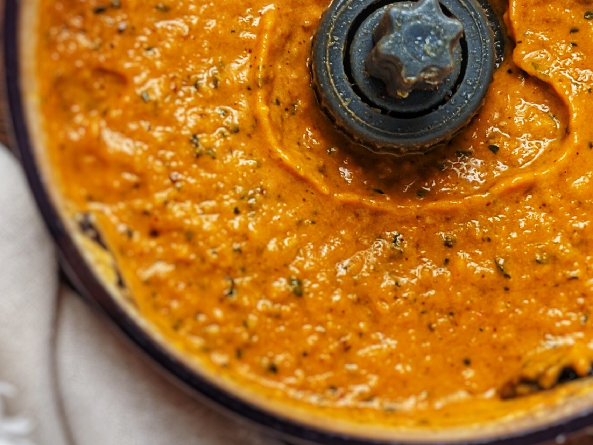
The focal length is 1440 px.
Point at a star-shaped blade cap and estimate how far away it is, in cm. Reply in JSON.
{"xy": [414, 47], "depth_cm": 25.7}
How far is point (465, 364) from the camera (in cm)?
27.0
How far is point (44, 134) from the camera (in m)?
0.25
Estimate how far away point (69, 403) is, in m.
0.28
